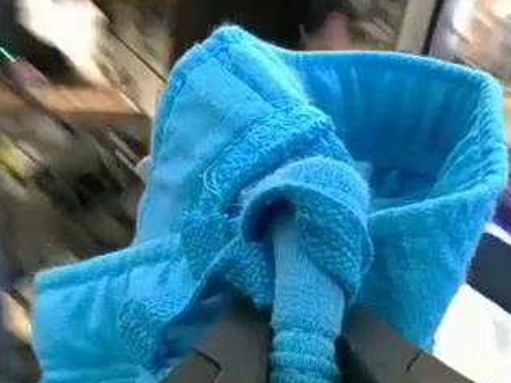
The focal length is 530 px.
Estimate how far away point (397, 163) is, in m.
0.13
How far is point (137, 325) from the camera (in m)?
0.11
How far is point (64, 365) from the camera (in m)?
0.12
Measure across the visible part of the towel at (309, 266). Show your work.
Real size ≈ 7.1 cm
Edges: (144, 194), (440, 323)
Size in the image = √((440 - 144)² + (323 - 194)²) = 323 px
